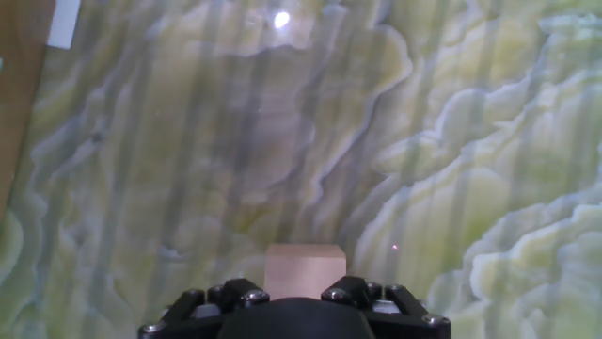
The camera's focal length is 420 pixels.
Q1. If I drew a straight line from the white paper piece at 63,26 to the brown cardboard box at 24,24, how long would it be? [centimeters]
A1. Around 3.4 centimeters, point to point.

